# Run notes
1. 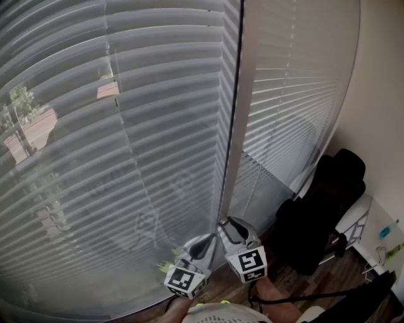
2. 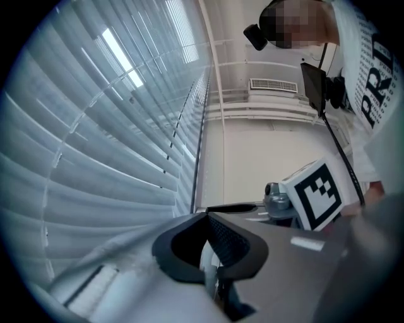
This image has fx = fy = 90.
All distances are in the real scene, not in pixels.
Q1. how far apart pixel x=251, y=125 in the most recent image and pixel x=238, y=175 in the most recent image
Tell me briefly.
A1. The distance is about 1.08 m.

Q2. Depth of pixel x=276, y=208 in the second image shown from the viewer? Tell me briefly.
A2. 0.09 m, roughly.

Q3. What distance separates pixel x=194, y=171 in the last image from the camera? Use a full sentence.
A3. The camera is 0.17 m from pixel x=194, y=171 in the last image.

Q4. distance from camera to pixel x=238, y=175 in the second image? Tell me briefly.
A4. Roughly 1.36 m from the viewpoint.

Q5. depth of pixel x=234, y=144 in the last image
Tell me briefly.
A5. About 1.57 m from the camera.

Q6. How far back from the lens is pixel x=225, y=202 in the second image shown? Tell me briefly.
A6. About 1.25 m.

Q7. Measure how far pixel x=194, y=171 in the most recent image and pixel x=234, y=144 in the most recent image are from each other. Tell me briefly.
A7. My estimate is 1.54 m.

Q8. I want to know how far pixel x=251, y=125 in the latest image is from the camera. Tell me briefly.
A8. Its depth is about 1.71 m.

